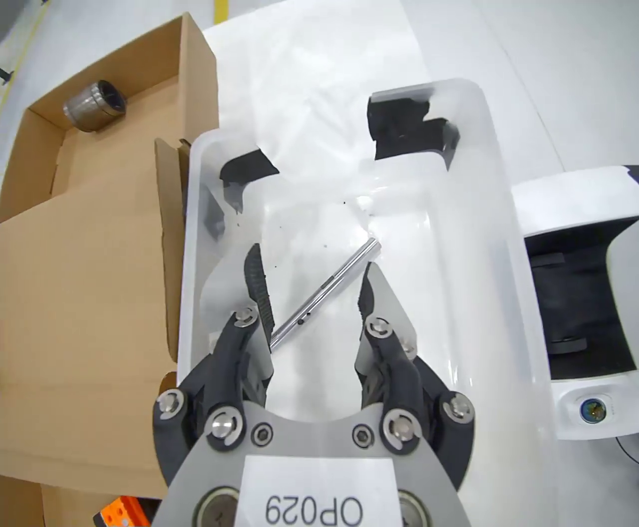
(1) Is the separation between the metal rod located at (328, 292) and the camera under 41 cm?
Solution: yes
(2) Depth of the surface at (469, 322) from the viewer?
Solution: 19.8 cm
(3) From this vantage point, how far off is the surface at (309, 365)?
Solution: 21.7 cm
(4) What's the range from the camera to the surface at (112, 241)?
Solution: 22.8 cm
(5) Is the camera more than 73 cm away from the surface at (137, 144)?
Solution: no
